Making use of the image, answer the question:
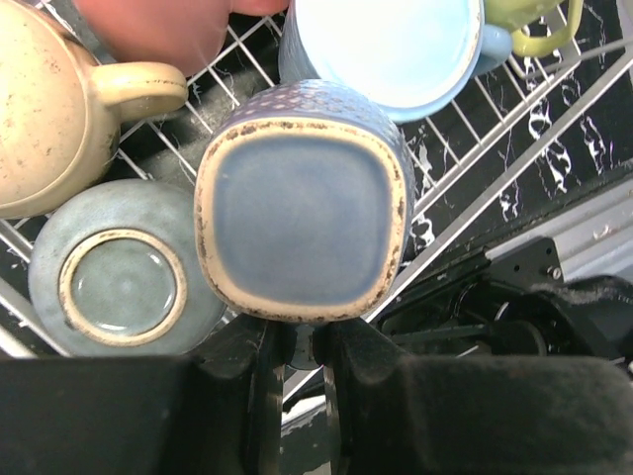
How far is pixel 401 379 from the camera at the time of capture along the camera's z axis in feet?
0.11

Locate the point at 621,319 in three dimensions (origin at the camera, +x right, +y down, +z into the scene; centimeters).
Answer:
(19.4, 4.9, 23.8)

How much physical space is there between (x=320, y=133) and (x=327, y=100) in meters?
0.01

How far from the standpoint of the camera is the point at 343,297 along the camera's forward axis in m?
0.09

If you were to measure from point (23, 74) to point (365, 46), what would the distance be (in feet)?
0.48

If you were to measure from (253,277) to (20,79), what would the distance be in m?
0.14

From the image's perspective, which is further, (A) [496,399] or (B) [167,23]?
(B) [167,23]

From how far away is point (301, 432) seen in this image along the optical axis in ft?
1.14

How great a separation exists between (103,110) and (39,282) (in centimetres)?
8.5

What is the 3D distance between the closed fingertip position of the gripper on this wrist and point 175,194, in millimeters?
87

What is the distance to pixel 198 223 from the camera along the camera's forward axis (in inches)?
3.39

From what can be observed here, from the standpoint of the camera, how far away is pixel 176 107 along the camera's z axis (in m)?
0.22

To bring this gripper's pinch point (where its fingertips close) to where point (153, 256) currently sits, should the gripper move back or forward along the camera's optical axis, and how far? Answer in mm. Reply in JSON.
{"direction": "forward", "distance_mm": 22}

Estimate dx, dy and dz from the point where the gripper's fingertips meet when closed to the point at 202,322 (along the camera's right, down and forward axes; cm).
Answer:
(-4.9, 2.0, 3.6)

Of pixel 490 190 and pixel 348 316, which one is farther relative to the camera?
pixel 490 190

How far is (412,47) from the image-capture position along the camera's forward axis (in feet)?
0.63

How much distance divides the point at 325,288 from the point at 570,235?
408 millimetres

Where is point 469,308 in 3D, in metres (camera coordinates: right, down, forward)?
(0.143, 0.061, 0.344)

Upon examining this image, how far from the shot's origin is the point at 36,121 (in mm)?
156

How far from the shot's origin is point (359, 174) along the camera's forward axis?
7.9cm

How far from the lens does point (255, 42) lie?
29.4 centimetres

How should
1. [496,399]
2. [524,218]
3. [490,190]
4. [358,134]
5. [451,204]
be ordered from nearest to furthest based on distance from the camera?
1. [496,399]
2. [358,134]
3. [490,190]
4. [451,204]
5. [524,218]

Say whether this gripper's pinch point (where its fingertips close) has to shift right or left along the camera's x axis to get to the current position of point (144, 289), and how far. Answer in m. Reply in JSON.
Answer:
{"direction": "left", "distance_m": 0.072}

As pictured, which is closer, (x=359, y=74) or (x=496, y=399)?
(x=496, y=399)

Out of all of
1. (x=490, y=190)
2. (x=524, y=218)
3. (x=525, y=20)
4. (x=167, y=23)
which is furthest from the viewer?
(x=524, y=218)

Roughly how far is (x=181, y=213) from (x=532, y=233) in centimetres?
34.8

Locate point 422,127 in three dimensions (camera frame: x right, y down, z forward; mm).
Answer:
(99, -98, 337)
